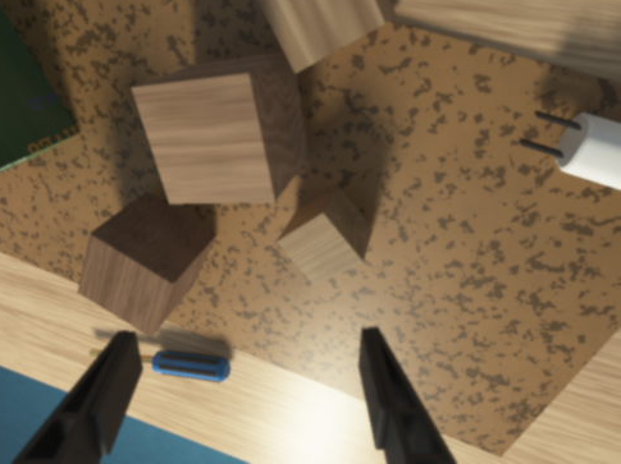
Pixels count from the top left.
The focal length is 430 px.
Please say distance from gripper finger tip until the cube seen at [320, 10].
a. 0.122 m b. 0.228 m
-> a
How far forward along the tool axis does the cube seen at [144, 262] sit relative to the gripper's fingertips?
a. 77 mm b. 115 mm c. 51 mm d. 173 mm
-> b
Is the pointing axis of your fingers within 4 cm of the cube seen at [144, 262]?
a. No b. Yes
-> a
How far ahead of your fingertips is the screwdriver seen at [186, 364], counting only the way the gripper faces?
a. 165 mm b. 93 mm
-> a
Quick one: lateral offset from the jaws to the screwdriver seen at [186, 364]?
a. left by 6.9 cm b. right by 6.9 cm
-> a
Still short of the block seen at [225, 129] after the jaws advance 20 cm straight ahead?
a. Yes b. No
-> b
